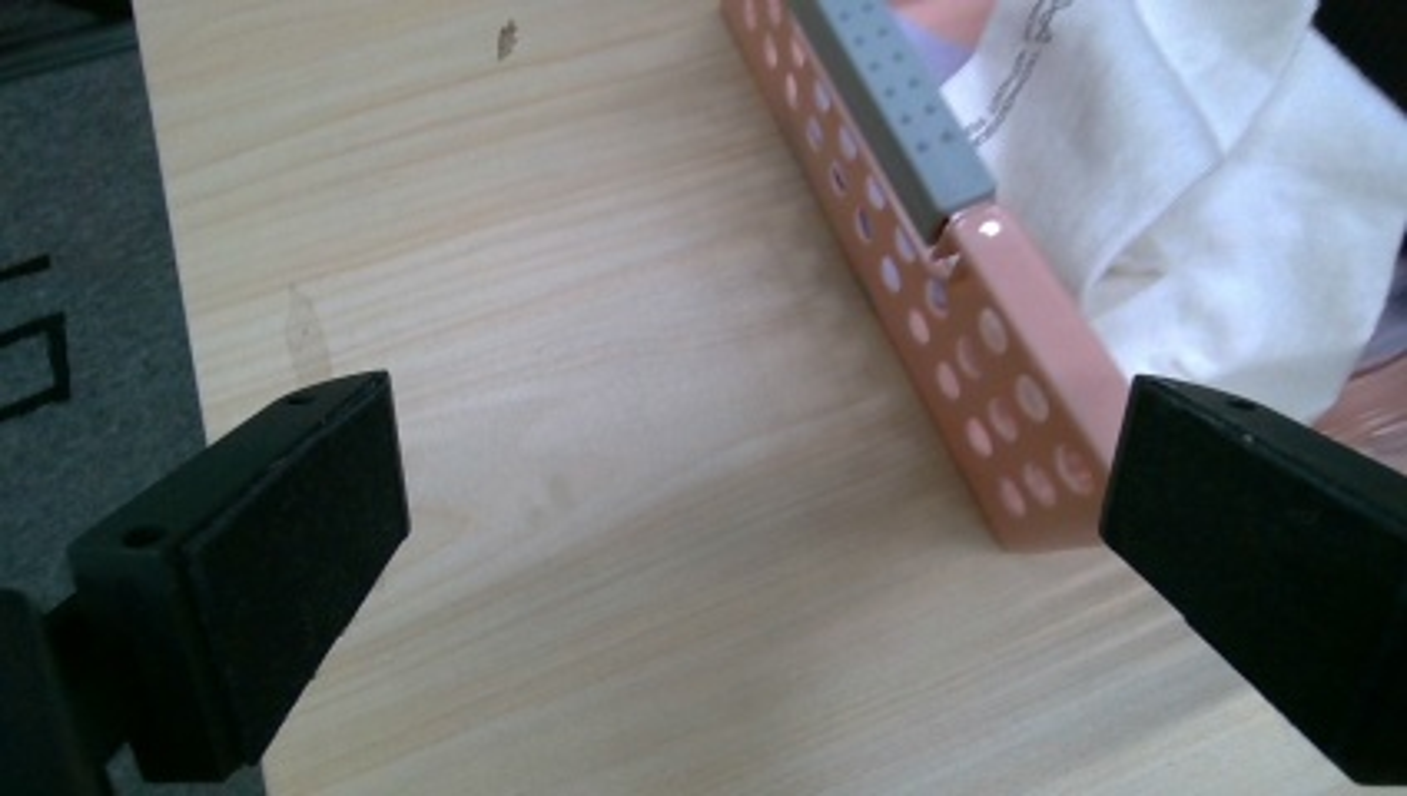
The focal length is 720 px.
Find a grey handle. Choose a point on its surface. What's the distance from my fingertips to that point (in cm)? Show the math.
Where the fingertips would meet: at (767, 411), depth: about 11.2 cm
Grey handle: at (894, 114), depth: about 12.1 cm
Forward = object depth - fingertip depth = 12.1 - 11.2 = 0.9 cm
Right of the fingertips: about 2.2 cm
Down from the fingertips: about -5.0 cm
Straight-line distance = sqrt(forward^2 + right^2 + down^2) = sqrt(0.9^2 + 2.2^2 + (-5.0)^2) = 5.5 cm
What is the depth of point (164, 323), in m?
0.906
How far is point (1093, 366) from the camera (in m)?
0.106
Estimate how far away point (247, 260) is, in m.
0.207
